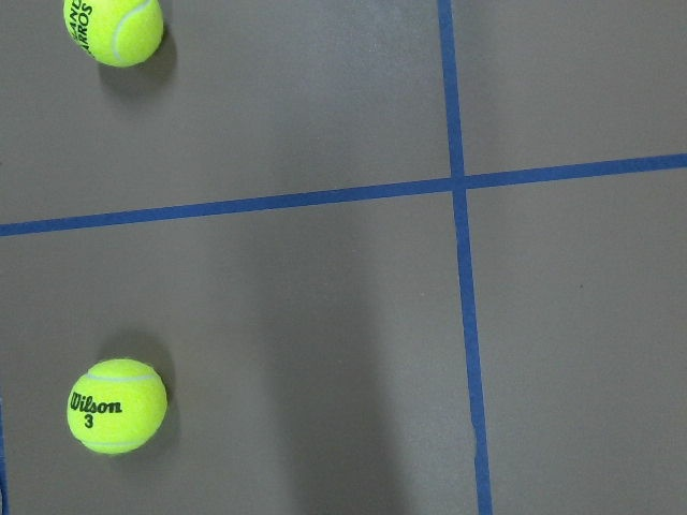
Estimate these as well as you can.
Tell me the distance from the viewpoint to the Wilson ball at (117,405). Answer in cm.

34.6 centimetres

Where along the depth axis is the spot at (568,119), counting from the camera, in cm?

36.5 centimetres

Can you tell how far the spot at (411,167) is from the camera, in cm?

38.0 centimetres

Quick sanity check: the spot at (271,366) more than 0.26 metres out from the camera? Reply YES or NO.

YES

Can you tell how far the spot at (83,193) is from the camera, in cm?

41.5 centimetres

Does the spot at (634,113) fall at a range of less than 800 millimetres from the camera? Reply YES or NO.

YES

